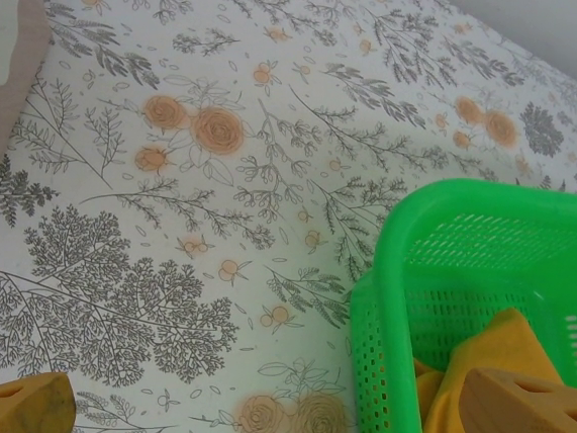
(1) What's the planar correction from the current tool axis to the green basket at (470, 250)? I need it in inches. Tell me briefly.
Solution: Move 6.0 inches right and 2.3 inches down.
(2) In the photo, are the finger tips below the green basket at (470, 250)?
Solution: Yes.
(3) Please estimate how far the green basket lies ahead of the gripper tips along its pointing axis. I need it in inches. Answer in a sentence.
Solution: The forward offset of the green basket from the gripper's fingertips along the gripper's axis is 7.6 inches.
